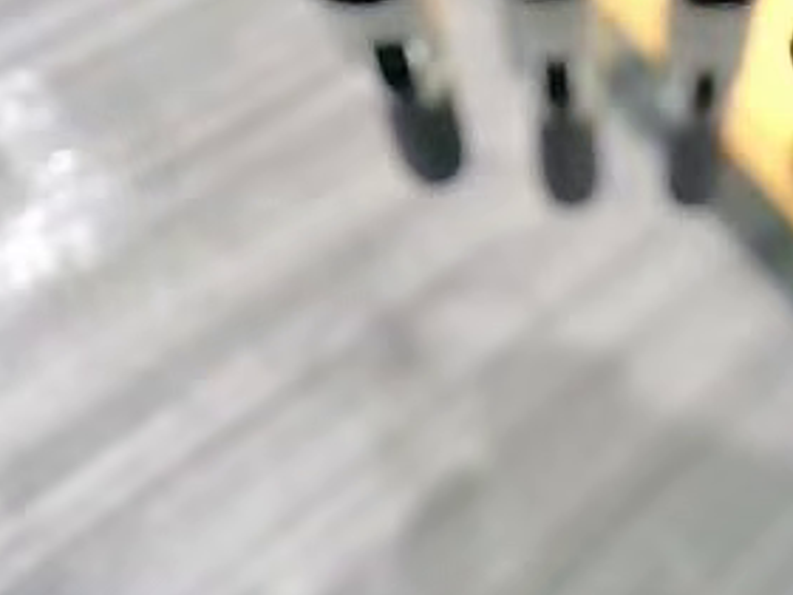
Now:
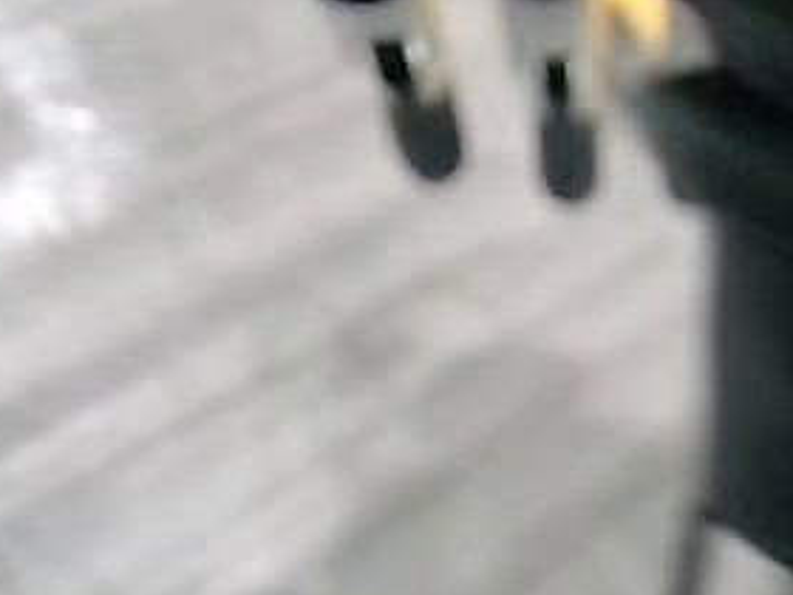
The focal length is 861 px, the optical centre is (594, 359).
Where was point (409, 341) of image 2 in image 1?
[418, 349]
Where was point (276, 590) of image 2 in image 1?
out of view
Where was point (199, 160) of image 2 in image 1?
[190, 188]
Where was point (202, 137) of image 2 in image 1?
[190, 165]
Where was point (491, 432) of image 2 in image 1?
[509, 429]
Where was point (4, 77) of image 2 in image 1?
out of view
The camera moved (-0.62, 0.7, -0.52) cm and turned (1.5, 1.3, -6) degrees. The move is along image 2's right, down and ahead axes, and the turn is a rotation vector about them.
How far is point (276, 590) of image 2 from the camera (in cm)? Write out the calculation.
Match in image 1: out of view, so can't triangulate
Depth by eye ~ 53.5 cm
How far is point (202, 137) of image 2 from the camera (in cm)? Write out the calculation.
Match in image 1: (190, 165)
Lens distortion: small
With the camera's turn undone = (190, 165) rotated by (-1.5, -1.3, 6) degrees = (190, 144)
Parallax in x = 190 - 202 = -12 px
Pixels from centre = 190 - 594 = -404 px
Depth = (focal length * move right - pixels from centre * move ahead) / parallax = (861 * (-0.62) - (-404) * (-0.52)) / (-12) = (-533.82 - 210.08) / (-12) = -743.9 / (-12) = 62.0 cm
